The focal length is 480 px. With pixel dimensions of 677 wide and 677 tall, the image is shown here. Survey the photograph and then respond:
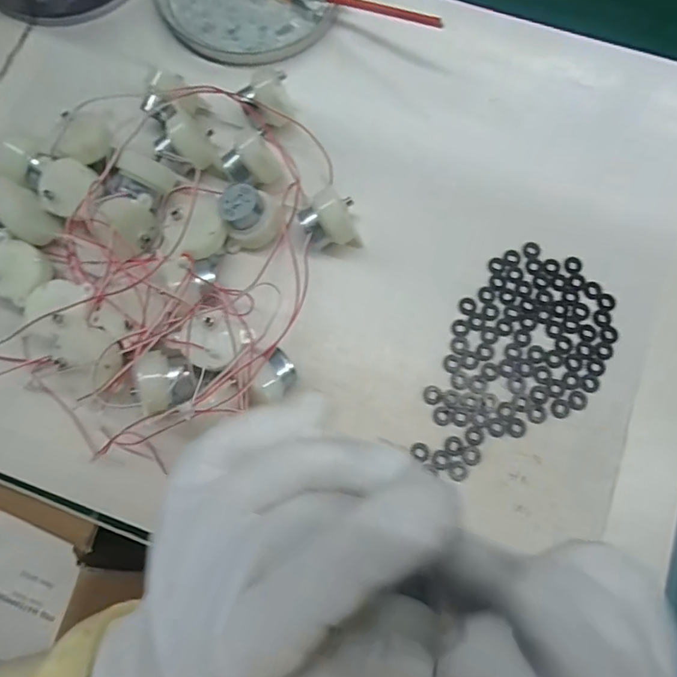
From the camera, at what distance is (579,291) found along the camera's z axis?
0.279 meters

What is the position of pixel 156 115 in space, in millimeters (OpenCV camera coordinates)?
(-108, -133, 285)

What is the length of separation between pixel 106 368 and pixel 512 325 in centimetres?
22.3

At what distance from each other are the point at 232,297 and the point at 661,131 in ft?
0.940

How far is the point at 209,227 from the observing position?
259 millimetres

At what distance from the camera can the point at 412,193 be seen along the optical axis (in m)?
0.297

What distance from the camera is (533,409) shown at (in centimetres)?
26.4

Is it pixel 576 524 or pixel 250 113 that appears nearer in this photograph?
pixel 576 524

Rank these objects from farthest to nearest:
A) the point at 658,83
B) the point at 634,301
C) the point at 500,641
the point at 658,83 > the point at 634,301 > the point at 500,641

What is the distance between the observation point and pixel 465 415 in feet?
0.867

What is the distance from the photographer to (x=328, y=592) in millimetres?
124

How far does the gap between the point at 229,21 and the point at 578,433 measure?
0.342 m

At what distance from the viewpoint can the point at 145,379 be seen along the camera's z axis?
0.782 ft

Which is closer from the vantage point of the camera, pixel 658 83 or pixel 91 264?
pixel 91 264

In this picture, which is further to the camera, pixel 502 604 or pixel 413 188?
pixel 413 188

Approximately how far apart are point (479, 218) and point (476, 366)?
90 millimetres

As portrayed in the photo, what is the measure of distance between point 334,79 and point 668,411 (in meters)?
0.282

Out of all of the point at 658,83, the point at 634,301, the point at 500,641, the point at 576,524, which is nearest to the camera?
the point at 500,641

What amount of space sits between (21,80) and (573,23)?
3.008 feet

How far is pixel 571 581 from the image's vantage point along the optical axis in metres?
0.147

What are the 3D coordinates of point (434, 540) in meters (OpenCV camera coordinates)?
(0.025, 0.052, 0.122)

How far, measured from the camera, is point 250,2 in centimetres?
32.7

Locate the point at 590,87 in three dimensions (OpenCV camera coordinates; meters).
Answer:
(0.164, -0.164, 0.313)
